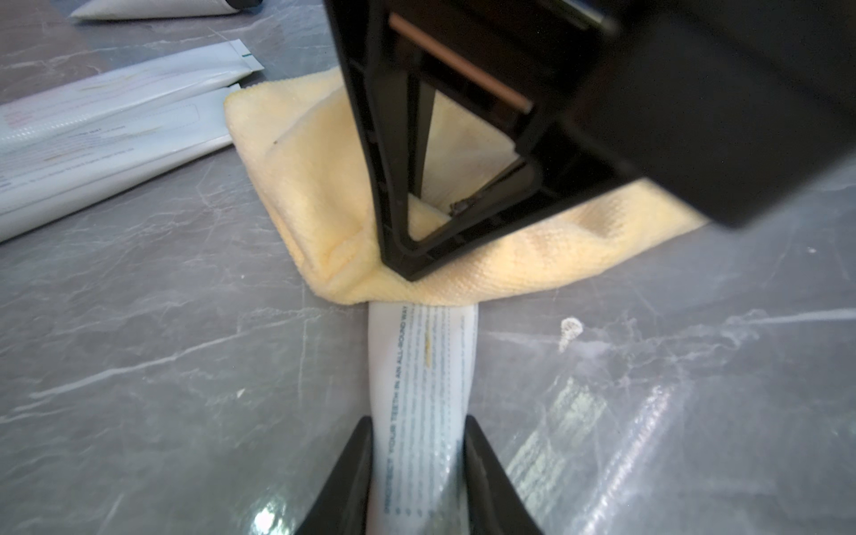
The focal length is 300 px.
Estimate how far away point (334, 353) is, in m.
0.12
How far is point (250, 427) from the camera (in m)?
0.11
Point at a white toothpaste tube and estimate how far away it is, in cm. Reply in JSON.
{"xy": [67, 171], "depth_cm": 14.3}
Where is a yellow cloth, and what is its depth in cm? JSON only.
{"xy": [604, 238], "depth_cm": 10.4}
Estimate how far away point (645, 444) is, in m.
0.10
